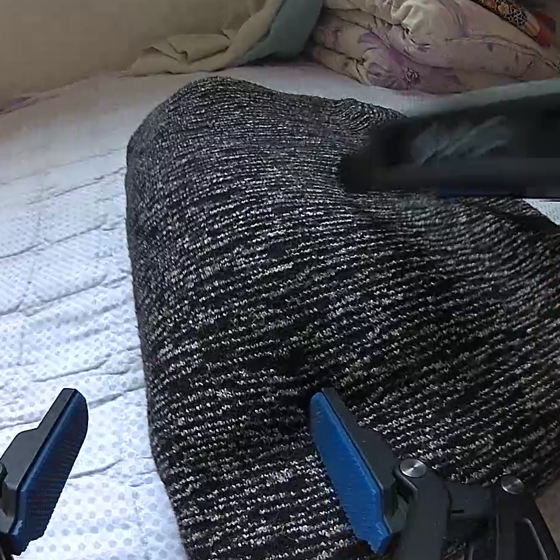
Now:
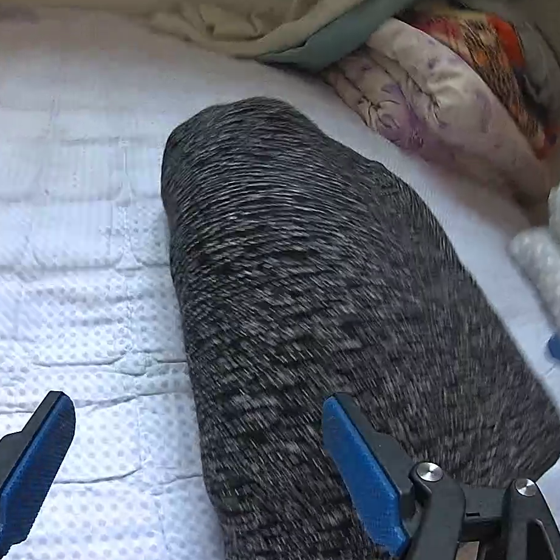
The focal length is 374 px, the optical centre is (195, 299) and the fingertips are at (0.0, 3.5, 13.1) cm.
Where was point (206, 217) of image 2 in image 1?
[142, 196]
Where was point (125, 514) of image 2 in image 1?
[101, 506]
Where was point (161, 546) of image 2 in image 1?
[136, 539]
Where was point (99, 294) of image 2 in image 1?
[87, 310]
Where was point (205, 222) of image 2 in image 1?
[142, 201]
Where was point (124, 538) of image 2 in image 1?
[99, 531]
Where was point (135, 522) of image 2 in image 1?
[111, 514]
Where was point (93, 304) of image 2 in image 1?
[83, 320]
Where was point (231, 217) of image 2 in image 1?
[160, 186]
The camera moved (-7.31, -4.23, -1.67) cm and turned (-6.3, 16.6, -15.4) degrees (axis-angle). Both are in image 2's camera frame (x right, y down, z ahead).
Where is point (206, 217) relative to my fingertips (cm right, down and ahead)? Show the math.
Same point in image 1: (142, 196)
Lens distortion: small
With the camera's turn undone = (142, 196) rotated by (6.3, -16.6, 15.4) degrees = (60, 113)
Shift in x = 60 - 206 = -146 px
Pixels from centre = 60 - 195 = -135 px
Depth = (focal length × move right - pixels from centre × move ahead) / shift = (374 × (-7.31) - (-135) × (-1.67)) / (-146) = (-2733.94 - 225.45) / (-146) = -2959.39 / (-146) = 20.3 cm
Right of the camera = (x - centre x) × depth / focal length = (206 - 195) × 20.3 / 374 = 0.6 cm
Down from the camera = (y - centre y) × depth / focal length = (217 - 299) × 20.3 / 374 = -4.5 cm
Offset = (right, down, depth) - fingertips = (0.6, -4.5, 20.3) - (0.0, 3.5, 13.1) = (0.6, -8.0, 7.2) cm
Between the fingers? no
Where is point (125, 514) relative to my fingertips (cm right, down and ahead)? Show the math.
Same point in image 1: (101, 506)
Lens distortion: noticeable, but triangulation still works here
With the camera's turn undone = (101, 506) rotated by (6.3, -16.6, 15.4) degrees = (-71, 431)
Shift in x = -71 - 125 = -196 px
Pixels from centre = -71 - 195 = -266 px
Depth = (focal length × move right - pixels from centre × move ahead) / shift = (374 × (-7.31) - (-266) × (-1.67)) / (-196) = (-2733.94 - 444.22) / (-196) = -3178.16 / (-196) = 16.2 cm
Right of the camera ≈ -3.5 cm
Down from the camera ≈ 10.7 cm
Offset = (right, down, depth) - fingertips = (-3.5, 10.7, 16.2) - (0.0, 3.5, 13.1) = (-3.5, 7.2, 3.1) cm
Between the fingers? no
